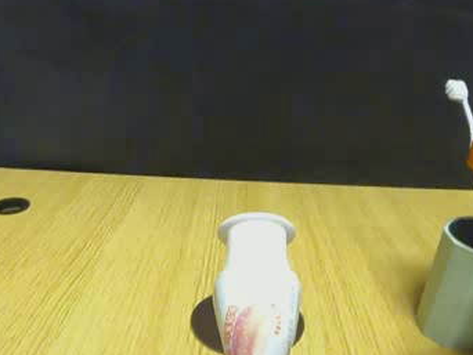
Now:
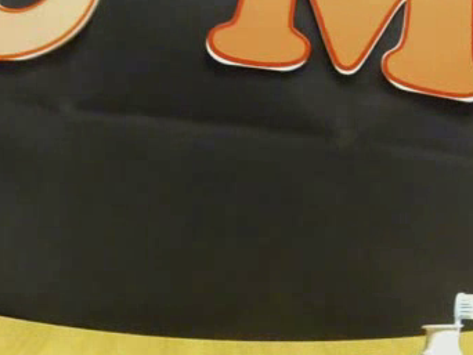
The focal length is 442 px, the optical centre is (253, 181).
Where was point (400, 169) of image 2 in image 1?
[456, 35]
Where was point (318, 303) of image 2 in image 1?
[382, 153]
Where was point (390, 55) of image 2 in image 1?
out of view
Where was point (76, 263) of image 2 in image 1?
[167, 119]
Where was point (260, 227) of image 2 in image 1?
[332, 82]
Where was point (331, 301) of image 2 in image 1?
[393, 152]
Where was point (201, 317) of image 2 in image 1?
[278, 164]
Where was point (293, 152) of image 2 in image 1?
[361, 16]
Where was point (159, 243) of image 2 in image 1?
[242, 98]
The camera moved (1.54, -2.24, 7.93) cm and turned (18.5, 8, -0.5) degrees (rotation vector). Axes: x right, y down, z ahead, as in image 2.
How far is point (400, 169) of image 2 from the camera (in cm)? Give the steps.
In image 1: (456, 35)
Lens distortion: too large to triangulate
Depth by eye ≈ 57.7 cm
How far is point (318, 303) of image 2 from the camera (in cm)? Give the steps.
In image 1: (382, 153)
Lens distortion: too large to triangulate
Depth by eye ≈ 59.0 cm
